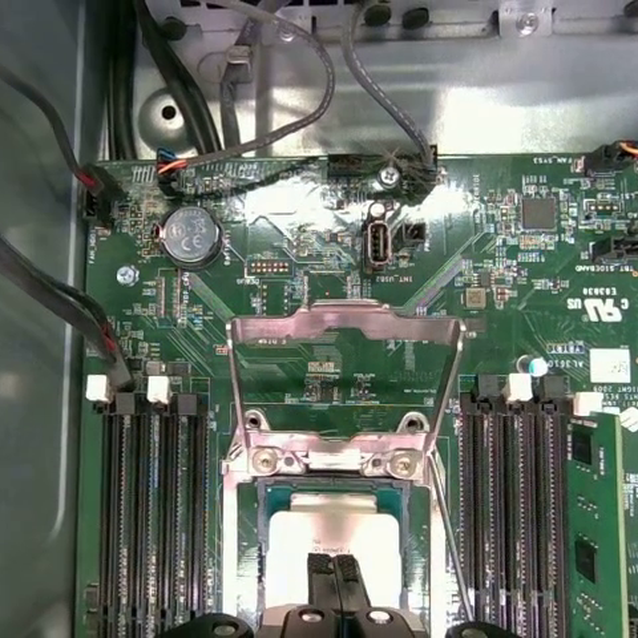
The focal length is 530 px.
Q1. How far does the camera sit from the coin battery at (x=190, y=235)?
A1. around 182 millimeters

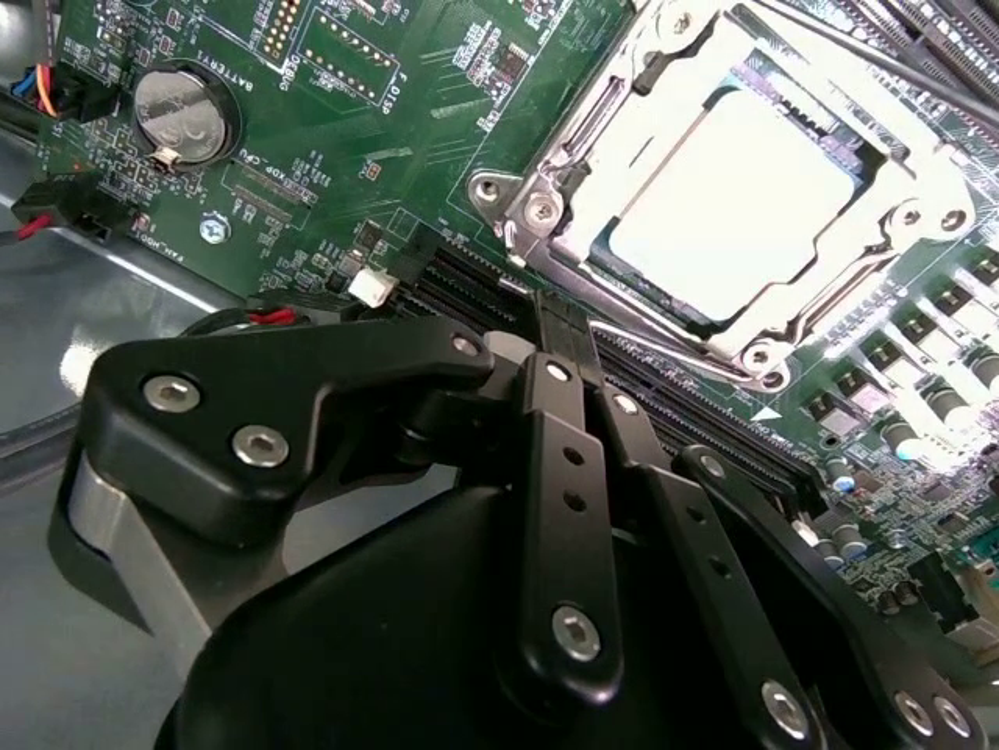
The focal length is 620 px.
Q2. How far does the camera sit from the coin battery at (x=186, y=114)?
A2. around 136 millimeters

